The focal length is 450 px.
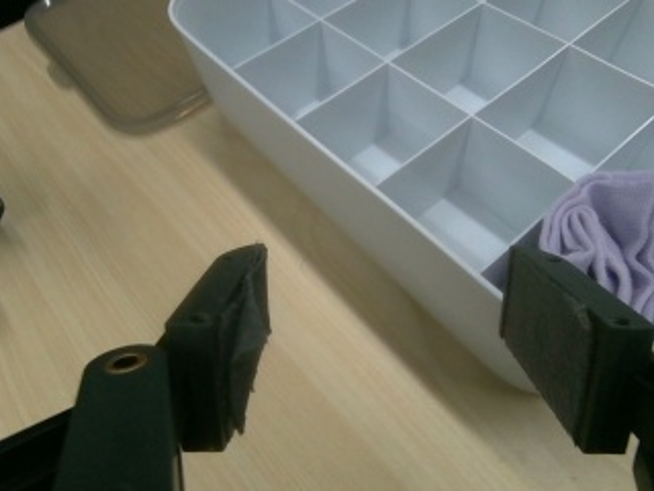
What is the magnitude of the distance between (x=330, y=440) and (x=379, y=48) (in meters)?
0.258

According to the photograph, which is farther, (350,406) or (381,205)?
(350,406)

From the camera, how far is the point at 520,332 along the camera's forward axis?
0.305 ft

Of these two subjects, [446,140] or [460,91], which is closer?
[446,140]

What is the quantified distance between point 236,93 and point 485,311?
0.168 meters

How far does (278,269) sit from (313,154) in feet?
0.254

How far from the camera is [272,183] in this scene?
28.4 cm

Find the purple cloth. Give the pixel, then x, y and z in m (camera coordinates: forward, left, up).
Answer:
(620, 246), at (0.170, -0.115, 0.000)

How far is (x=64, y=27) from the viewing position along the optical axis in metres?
0.405

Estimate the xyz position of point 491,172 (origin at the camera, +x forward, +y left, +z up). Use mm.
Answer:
(231, -87, 38)

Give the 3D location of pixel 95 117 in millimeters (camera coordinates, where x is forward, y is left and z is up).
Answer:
(339, 174, 96)

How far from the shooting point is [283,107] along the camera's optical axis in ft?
0.982

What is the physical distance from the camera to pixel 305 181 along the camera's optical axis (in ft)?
0.803

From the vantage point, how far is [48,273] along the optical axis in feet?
0.882

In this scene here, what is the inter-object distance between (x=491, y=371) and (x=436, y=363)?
0.026 m

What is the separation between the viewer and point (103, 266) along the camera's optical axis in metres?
0.266

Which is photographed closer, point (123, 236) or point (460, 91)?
point (123, 236)

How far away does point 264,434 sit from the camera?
20.6cm
